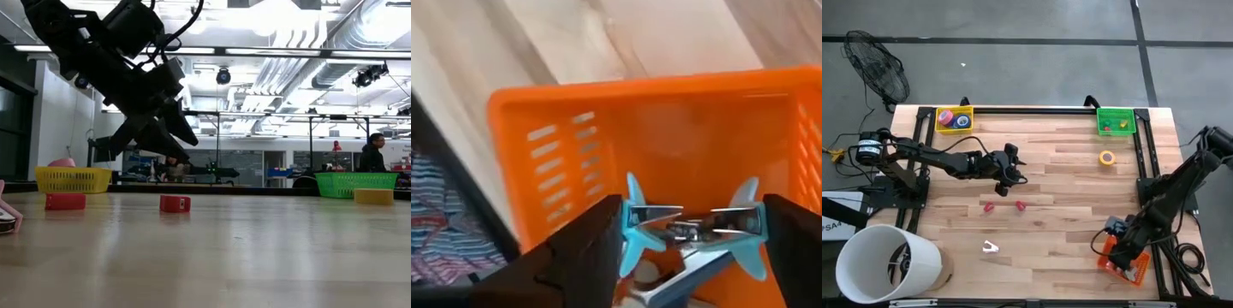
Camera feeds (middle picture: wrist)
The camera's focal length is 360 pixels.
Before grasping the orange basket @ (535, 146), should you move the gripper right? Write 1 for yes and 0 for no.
0

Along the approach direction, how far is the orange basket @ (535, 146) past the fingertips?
2.6 cm

